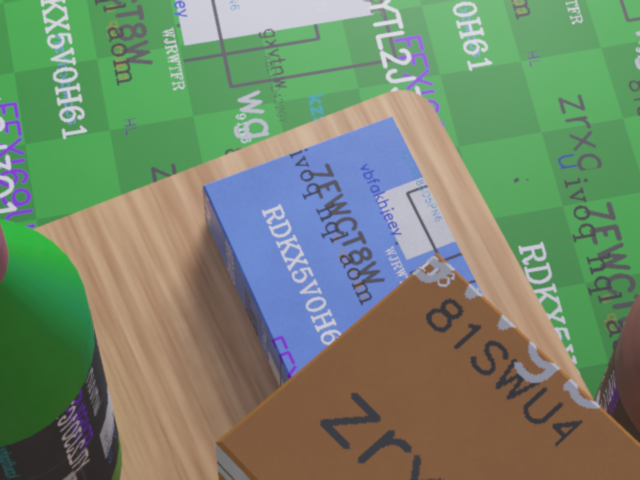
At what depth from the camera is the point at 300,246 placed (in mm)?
650

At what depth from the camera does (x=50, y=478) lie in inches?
22.59

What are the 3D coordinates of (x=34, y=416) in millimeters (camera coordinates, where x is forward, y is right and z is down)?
(529, -79, 49)

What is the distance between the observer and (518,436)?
0.329m

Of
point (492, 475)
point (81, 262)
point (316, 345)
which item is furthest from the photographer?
point (81, 262)

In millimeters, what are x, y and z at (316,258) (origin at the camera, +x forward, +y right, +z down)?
(648, -1, 6)

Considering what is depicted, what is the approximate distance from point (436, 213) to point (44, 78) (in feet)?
0.528

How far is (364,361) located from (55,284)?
0.208m

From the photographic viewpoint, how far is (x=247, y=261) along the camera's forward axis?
0.647 m

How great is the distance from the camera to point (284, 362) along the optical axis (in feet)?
2.071

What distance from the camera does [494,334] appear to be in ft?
1.108

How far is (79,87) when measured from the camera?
2.324ft

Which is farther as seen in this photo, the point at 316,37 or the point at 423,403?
the point at 316,37

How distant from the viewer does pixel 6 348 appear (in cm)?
51.1

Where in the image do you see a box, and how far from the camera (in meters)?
(325, 238), 0.651 meters

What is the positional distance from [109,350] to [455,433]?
346mm

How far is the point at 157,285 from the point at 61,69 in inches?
3.82

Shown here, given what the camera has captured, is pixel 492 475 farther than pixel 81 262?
No
